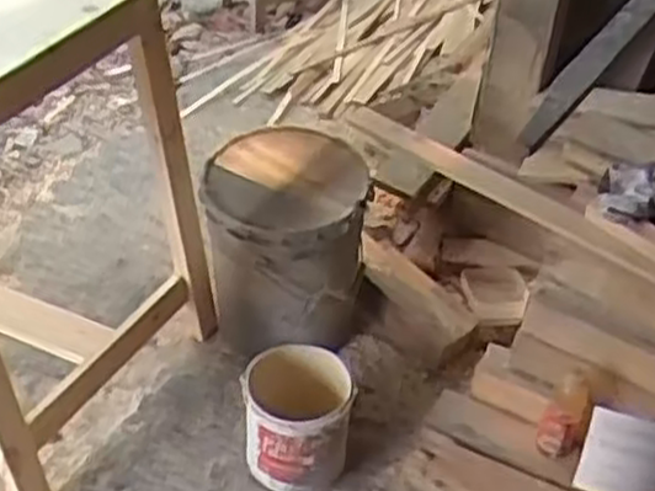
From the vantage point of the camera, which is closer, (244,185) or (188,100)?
(244,185)

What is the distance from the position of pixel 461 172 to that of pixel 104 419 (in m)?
0.804

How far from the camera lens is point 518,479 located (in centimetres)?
162.5

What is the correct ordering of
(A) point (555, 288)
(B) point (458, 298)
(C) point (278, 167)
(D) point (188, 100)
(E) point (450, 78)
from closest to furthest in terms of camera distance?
(A) point (555, 288)
(C) point (278, 167)
(B) point (458, 298)
(E) point (450, 78)
(D) point (188, 100)

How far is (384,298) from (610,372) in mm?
503

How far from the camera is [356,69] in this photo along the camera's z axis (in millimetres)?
2837

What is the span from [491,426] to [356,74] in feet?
4.708

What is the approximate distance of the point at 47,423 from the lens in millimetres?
1754

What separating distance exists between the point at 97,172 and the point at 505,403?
1.226 m

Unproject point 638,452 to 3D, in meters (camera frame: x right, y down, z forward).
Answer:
(0.424, 0.283, 1.319)

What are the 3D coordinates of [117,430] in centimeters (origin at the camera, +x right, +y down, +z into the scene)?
(-38.5, 33.9, 172.5)

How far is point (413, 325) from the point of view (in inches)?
73.37

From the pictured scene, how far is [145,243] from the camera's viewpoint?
2.075 metres

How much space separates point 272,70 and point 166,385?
52.34 inches

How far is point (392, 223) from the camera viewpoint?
2.097 m

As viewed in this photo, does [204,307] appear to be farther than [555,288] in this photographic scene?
Yes

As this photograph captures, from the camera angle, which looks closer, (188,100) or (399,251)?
(399,251)

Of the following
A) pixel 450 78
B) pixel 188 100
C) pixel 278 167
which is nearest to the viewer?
pixel 278 167

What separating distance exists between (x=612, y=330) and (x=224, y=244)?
665 millimetres

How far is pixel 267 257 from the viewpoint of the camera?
1.606m

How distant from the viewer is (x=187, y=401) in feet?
5.823

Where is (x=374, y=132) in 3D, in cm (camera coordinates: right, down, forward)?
(9.6, -23.0, 193.1)

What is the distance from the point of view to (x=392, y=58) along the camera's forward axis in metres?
2.927
